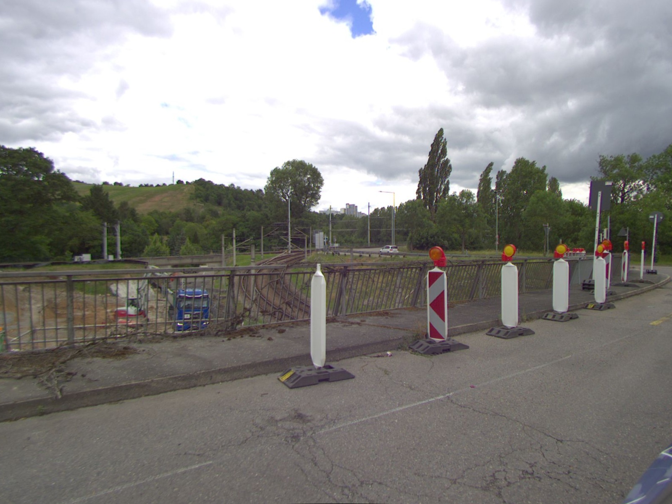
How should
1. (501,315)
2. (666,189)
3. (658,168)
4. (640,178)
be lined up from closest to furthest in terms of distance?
(501,315) < (666,189) < (640,178) < (658,168)

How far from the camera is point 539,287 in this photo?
505 inches

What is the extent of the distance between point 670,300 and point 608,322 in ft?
17.3

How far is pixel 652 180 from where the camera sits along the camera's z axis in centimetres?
5992

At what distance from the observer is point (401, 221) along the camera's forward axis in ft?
241

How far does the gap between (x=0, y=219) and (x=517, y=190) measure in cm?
9338

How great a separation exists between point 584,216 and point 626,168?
12036mm

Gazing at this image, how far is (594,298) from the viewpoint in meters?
10.8

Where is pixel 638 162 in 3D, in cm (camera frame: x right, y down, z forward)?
(4622, -1310, 6297)

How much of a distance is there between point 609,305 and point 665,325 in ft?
7.06

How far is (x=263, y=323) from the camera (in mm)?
32938

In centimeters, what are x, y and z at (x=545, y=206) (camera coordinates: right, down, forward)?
(2760, -583, 5434)

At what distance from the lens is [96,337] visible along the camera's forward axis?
3340 centimetres

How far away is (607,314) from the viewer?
9.19 m

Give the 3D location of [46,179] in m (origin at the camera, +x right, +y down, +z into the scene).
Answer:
(-48.37, -11.74, 70.15)

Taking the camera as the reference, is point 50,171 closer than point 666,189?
No

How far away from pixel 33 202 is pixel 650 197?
93.0m

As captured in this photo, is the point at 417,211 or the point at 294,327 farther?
the point at 417,211

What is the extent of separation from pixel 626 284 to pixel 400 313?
1065cm

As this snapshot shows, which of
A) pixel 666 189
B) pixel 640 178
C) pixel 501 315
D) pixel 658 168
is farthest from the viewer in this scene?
pixel 658 168

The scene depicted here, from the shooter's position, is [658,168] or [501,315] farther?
[658,168]

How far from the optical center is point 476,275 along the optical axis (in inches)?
399

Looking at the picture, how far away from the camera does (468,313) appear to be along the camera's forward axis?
8394mm
